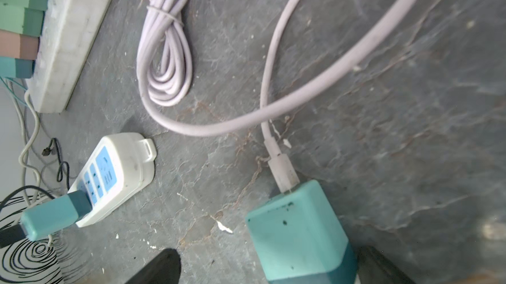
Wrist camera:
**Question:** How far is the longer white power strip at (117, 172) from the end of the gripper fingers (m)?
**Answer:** The longer white power strip at (117, 172) is 0.155 m away.

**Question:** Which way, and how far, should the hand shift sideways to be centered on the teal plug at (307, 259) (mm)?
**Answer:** 16 mm right, approximately.

